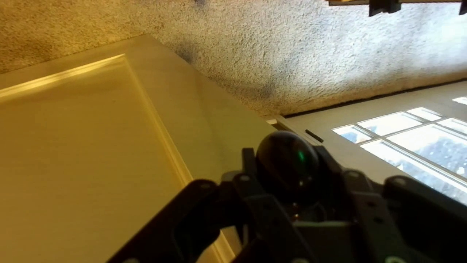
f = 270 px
To grasp the dark round knob, what opening width is needed? -> approximately 33 mm
How far back from the lens is the dark round knob? -> approximately 140 mm
